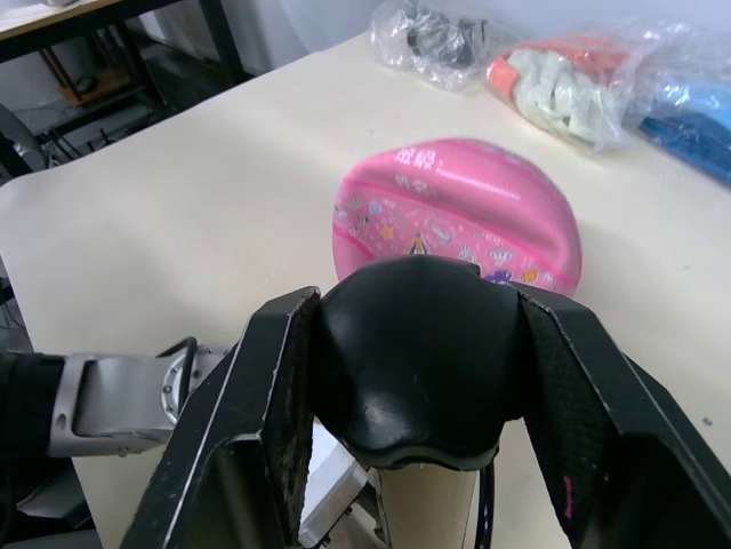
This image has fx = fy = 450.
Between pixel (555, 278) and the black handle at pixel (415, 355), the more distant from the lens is pixel (555, 278).
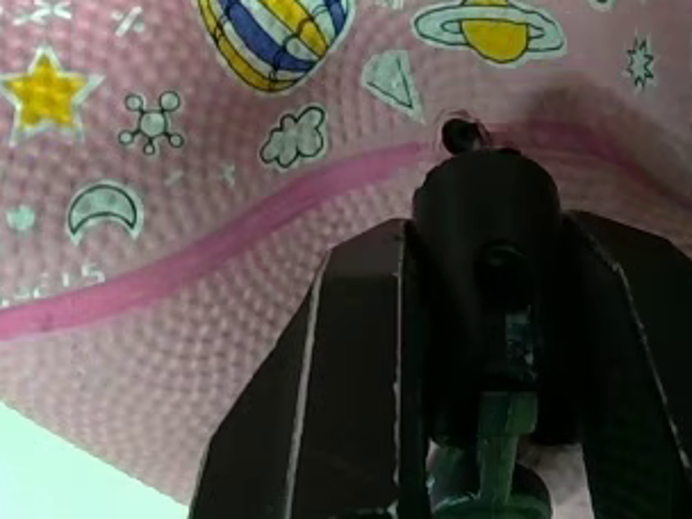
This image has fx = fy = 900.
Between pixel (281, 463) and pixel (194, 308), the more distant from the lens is pixel (194, 308).
